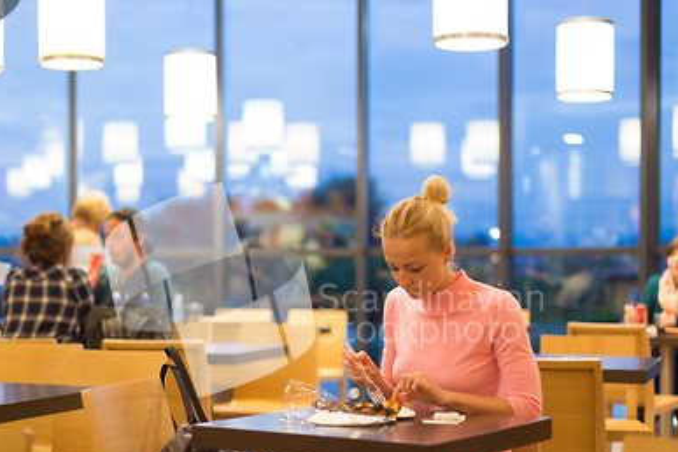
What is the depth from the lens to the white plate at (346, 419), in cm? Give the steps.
Edge pixels: (309, 417), (389, 422)
Physical size parallel to the image plane ≈ 17.3 cm
Size in the image = √((389 − 309)² + (422 − 417)²) = 80 px
Focal length ≈ 920 px
Depth = focal length × physical size ÷ size in the image = 920 × 17.3 ÷ 80 = 198.9 cm
